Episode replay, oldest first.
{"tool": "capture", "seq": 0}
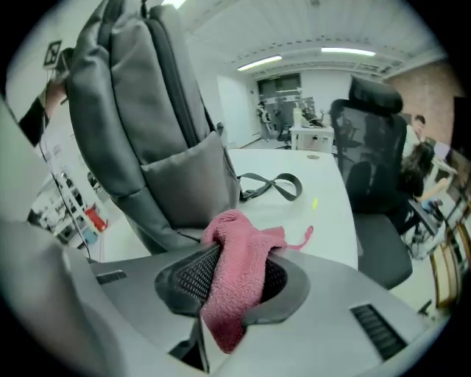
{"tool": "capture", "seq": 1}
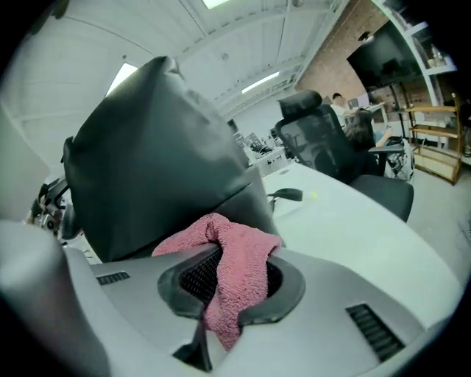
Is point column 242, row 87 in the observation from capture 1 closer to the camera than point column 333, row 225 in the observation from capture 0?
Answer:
No.
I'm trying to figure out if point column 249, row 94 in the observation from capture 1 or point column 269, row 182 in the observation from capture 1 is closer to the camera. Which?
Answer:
point column 269, row 182 in the observation from capture 1
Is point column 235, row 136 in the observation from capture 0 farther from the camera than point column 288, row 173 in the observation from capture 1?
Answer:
Yes.
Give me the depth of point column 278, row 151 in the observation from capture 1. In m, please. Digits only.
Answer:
1.6
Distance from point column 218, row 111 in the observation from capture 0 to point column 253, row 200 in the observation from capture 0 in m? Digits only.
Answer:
3.6
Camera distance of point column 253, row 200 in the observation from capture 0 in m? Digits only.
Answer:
0.3
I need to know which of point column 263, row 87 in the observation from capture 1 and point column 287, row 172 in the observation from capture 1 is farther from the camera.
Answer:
point column 263, row 87 in the observation from capture 1
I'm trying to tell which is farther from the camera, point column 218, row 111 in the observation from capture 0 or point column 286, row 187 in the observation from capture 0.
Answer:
point column 218, row 111 in the observation from capture 0
